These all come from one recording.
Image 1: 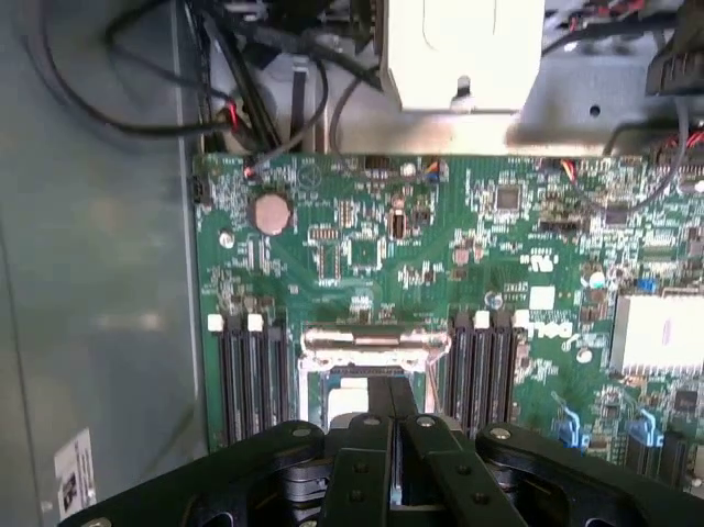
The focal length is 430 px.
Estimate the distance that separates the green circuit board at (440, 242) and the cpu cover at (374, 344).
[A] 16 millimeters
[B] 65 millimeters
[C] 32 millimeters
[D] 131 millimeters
[B]
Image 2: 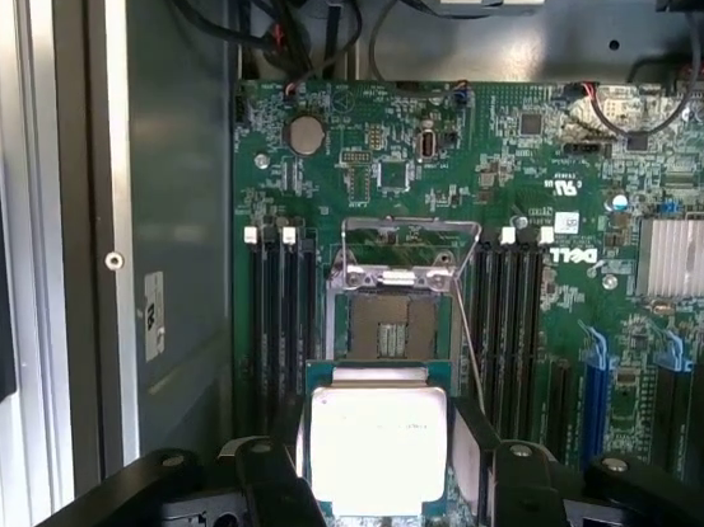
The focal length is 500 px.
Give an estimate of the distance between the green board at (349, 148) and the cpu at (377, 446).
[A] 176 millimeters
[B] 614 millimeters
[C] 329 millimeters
[A]
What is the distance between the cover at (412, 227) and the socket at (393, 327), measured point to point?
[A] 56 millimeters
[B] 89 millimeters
[A]
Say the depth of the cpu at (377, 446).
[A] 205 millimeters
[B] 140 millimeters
[B]
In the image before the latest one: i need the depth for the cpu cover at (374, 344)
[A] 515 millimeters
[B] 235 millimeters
[B]
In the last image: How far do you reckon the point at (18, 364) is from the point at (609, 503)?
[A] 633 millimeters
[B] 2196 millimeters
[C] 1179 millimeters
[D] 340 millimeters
[D]
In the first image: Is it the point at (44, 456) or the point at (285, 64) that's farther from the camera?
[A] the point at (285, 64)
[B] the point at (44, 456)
[A]
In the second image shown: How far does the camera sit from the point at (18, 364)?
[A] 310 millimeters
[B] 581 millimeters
[A]
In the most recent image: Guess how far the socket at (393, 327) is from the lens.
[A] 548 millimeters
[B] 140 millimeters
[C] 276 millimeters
[C]
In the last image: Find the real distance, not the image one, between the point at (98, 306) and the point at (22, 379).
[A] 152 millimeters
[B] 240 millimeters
[B]
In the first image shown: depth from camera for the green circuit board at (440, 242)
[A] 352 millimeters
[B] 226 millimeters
[B]
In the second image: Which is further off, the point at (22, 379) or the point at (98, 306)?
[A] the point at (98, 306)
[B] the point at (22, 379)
[B]
